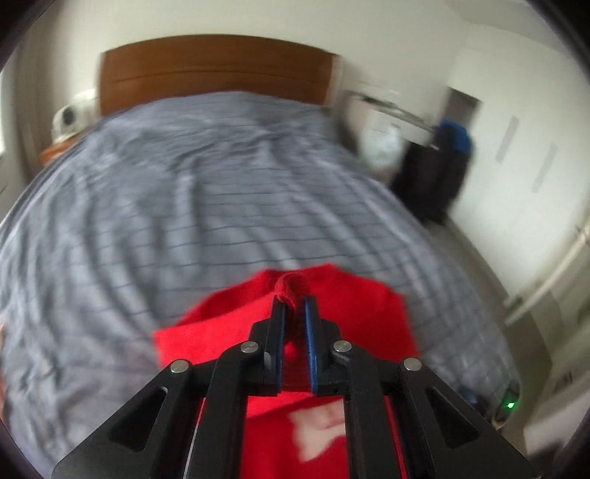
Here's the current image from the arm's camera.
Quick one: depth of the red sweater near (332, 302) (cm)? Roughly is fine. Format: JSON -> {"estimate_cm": 39}
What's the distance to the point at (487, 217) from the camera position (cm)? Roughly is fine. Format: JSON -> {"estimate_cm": 141}
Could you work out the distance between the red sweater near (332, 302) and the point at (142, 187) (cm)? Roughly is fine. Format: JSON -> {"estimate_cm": 59}
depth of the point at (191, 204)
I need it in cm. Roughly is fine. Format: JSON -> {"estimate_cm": 52}
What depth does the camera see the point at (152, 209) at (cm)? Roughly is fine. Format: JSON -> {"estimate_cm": 48}
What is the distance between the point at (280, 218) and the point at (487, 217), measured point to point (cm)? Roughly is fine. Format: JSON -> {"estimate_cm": 192}
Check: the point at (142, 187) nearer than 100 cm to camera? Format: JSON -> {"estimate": true}
